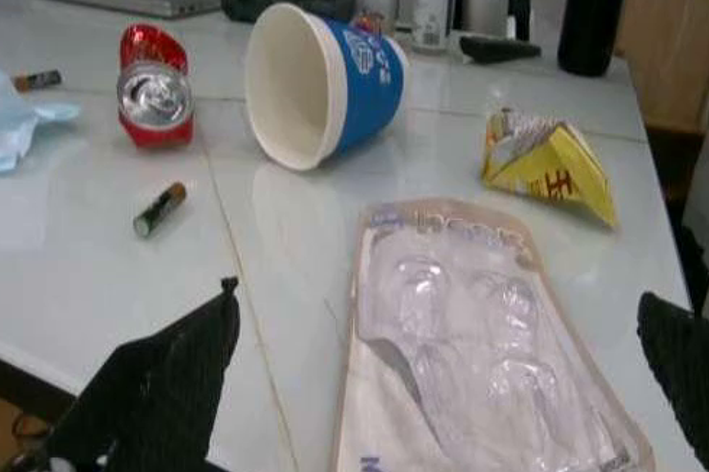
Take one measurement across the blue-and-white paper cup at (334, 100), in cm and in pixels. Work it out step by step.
Real span ≈ 11.6 cm
Opposite edges: (246, 71), (390, 120)
Span in the image = √((390 - 246)² + (120 - 71)²) = 152 px
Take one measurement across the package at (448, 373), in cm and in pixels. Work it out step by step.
Real span ≈ 10.5 cm
Opposite edges: (348, 366), (606, 384)
Span in the image = √((606 - 348)² + (384 - 366)²) = 259 px
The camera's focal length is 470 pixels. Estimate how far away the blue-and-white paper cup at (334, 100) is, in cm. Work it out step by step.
Distance = focal length · real span / span in the image = 470 · 11.6 / 152 = 35.9 cm
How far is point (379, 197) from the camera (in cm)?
32.4
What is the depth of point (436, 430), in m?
0.17
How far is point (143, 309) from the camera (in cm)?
22.5
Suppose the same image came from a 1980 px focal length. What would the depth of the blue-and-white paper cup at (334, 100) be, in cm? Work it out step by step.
Distance = focal length · real span / span in the image = 1980 · 11.6 / 152 = 151.1 cm
